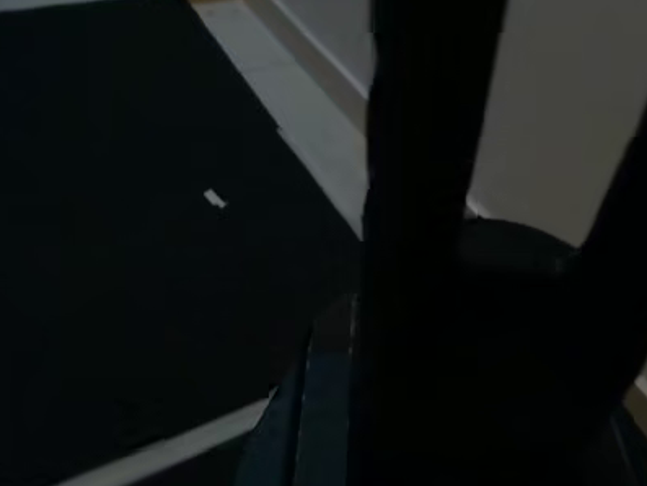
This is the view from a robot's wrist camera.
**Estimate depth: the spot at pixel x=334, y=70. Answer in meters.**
1.285 m.

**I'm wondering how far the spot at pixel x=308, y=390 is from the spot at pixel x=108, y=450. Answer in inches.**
31.7 in.

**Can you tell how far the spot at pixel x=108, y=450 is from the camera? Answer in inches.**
31.8 in.

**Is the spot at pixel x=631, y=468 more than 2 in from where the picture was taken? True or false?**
True.

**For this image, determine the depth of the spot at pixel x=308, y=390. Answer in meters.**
0.078 m.

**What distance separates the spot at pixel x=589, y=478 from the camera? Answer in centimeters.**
7.1 cm.

